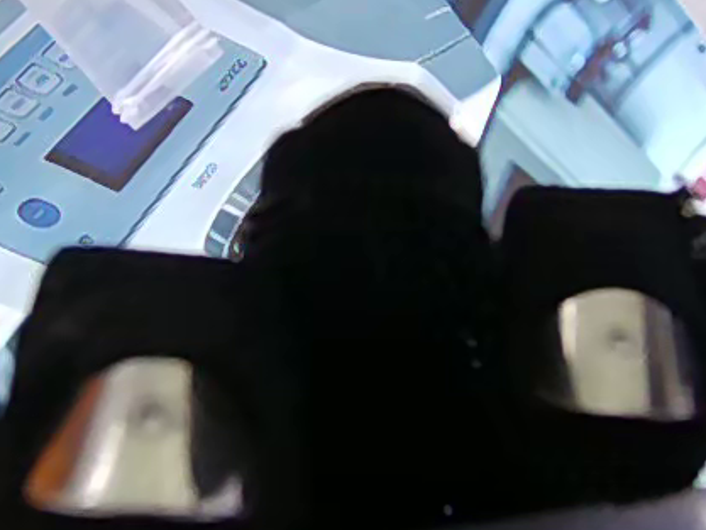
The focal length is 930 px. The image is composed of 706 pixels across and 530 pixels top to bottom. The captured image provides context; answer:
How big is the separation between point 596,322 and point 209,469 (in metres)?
0.04

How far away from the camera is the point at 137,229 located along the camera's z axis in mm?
744

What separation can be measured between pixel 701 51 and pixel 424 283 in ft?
4.54

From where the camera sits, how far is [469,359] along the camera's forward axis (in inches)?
3.13

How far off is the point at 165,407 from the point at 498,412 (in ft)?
0.10

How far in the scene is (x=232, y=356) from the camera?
0.06 meters

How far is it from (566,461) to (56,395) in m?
0.04

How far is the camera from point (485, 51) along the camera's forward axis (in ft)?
3.82

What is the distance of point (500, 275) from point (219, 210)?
0.73 metres

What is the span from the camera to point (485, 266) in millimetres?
81

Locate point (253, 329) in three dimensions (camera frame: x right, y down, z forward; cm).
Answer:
(-0.7, 0.5, 6.6)

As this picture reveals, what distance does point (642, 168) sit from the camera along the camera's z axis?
4.239ft

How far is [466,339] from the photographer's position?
0.260 feet

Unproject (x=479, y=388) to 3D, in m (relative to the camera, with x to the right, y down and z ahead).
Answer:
(0.011, 0.010, 0.079)

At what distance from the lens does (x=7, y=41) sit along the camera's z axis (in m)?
0.73

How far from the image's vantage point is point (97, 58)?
8.58 inches

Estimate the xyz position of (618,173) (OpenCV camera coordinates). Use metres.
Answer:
(0.350, -0.122, 1.246)
